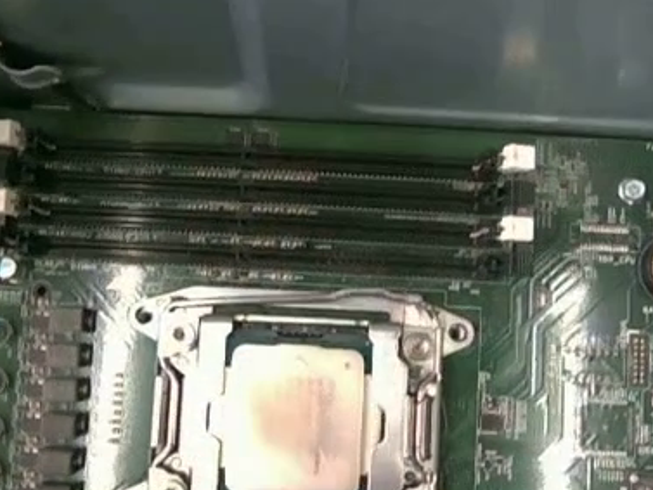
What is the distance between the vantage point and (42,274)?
20.5cm

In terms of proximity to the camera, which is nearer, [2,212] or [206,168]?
[2,212]

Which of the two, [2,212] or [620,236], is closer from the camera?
[2,212]

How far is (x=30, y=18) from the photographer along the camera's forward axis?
0.169 metres

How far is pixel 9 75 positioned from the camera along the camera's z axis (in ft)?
0.644

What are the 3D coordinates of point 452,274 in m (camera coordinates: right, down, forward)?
(0.038, 0.009, 0.207)

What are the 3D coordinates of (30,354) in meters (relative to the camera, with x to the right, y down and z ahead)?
(-0.089, 0.033, 0.200)

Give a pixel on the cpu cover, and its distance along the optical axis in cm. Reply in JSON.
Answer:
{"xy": [411, 426], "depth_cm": 19.5}

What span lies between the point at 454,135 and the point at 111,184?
4.13 inches

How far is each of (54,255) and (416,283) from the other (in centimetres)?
10.9

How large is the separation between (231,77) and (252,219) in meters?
0.041

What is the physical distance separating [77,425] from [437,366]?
106 millimetres

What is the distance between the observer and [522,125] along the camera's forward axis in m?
0.214

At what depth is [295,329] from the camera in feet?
0.654

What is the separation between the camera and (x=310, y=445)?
0.191 m

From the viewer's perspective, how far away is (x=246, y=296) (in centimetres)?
20.1

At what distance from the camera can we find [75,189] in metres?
0.206
